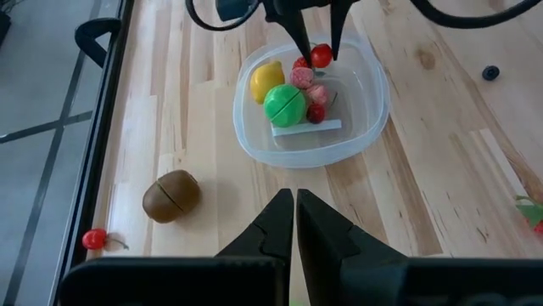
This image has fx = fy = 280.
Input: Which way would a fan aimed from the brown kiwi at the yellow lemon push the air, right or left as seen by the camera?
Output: Right
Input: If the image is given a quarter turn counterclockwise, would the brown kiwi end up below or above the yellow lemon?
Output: Below
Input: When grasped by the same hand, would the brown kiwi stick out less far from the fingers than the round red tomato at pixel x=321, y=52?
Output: No
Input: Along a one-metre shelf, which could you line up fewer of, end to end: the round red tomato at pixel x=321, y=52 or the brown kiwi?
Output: The brown kiwi
